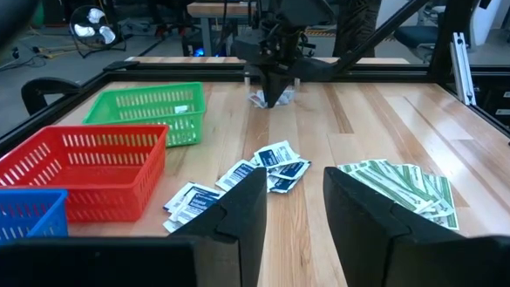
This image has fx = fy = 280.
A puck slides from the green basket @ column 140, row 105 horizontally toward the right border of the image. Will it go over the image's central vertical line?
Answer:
Yes
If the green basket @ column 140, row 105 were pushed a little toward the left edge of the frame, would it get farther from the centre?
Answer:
Yes
